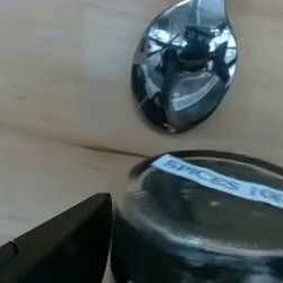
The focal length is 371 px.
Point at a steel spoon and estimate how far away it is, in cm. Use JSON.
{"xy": [180, 67], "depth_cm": 11.4}
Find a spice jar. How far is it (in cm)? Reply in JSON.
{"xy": [221, 254], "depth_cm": 7.5}
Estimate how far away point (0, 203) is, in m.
0.13
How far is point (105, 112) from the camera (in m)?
0.12
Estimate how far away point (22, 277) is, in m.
0.06
